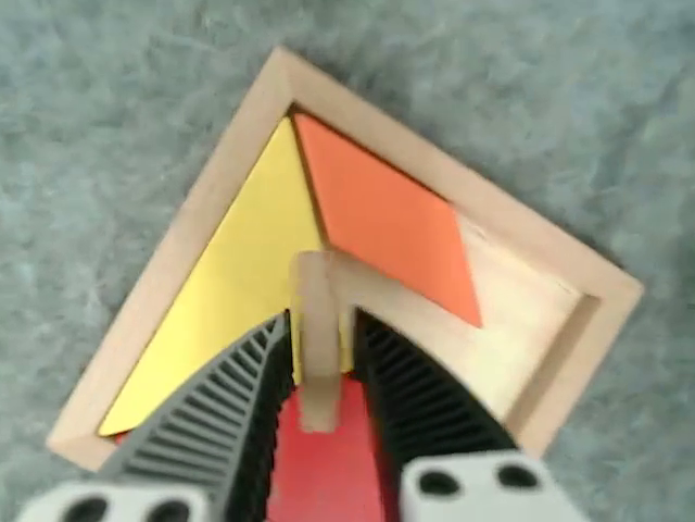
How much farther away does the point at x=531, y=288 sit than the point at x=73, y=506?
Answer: The gap is 6.6 centimeters.
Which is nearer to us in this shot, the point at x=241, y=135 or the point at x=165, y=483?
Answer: It looks like the point at x=165, y=483 is nearer.
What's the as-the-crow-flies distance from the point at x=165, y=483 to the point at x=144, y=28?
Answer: 10.0 centimeters
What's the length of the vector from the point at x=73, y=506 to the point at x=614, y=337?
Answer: About 13.0 centimeters.
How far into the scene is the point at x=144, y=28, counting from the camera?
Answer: Around 11.8 centimeters.
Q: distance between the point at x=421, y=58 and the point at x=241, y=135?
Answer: About 5.0 centimeters.
